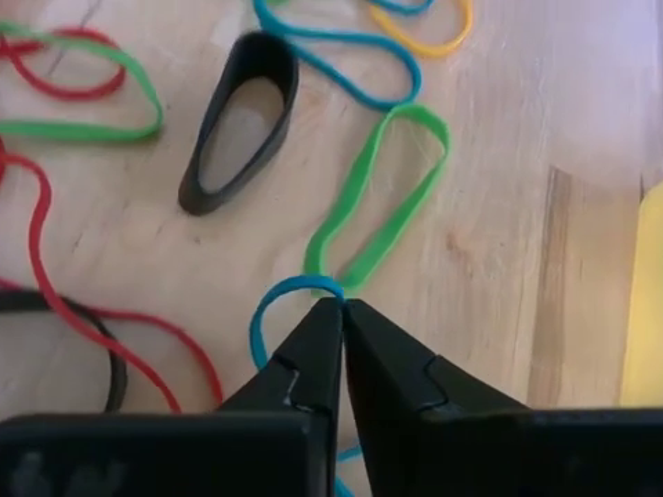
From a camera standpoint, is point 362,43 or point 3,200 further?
point 362,43

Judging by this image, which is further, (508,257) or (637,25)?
(637,25)

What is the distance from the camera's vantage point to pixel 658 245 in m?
0.164

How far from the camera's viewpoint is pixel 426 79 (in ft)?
0.548

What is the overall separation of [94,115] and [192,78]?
3.1 centimetres

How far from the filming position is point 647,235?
0.561 ft

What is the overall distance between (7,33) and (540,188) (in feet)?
0.587

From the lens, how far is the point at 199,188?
0.117 metres

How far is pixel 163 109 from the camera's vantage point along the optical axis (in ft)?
0.427

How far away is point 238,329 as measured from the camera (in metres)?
0.119

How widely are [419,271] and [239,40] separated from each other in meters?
0.086

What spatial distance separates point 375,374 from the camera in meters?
0.081

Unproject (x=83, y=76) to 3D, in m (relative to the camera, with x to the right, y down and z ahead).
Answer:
(-0.071, -0.049, 0.125)

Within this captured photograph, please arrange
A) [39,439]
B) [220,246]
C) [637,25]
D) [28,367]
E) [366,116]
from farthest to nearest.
[637,25] → [366,116] → [220,246] → [28,367] → [39,439]

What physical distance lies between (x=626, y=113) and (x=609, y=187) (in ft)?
0.137

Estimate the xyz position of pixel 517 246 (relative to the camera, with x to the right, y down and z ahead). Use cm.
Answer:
(6.3, -0.1, 15.7)

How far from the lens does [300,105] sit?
146 millimetres

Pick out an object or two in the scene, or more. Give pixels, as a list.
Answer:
- blue band [285, 296]
- green band [380, 195]
- black band [235, 126]
